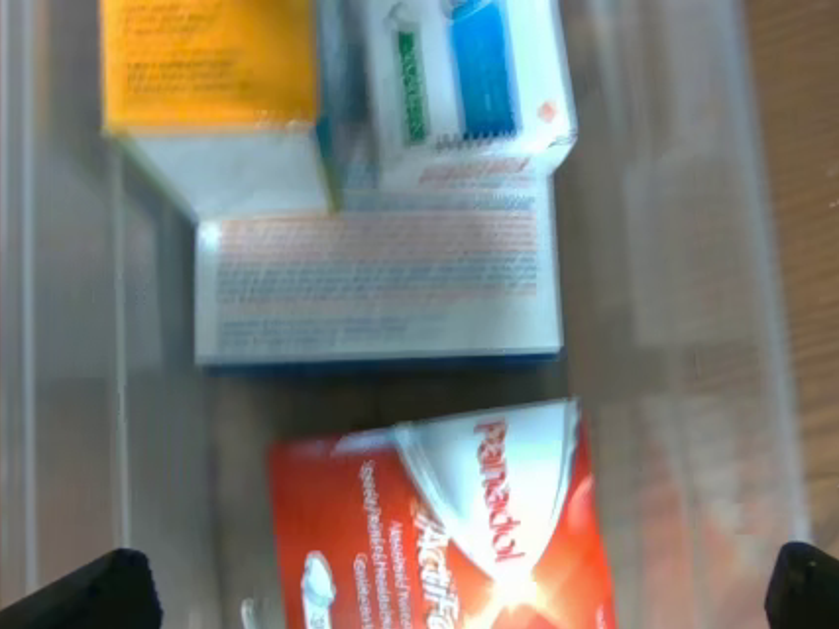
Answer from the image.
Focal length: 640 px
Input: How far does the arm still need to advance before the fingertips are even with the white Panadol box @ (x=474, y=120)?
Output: 9.6 cm forward.
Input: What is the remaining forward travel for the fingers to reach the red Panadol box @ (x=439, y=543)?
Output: That'd be 5.4 cm.
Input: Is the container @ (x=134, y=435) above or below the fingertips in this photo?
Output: The container @ (x=134, y=435) appears above the fingertips in the photo.
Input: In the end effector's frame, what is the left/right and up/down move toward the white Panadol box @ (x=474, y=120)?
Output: You'd move 0.7 cm right and 5.5 cm up.
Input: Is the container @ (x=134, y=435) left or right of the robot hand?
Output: Left!
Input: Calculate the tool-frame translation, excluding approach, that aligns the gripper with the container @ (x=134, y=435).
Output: The gripper should go 9.4 cm left and 3.4 cm down.
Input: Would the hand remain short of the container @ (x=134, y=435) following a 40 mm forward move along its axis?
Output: yes
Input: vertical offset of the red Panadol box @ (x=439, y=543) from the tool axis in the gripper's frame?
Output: Move 4.2 cm down.
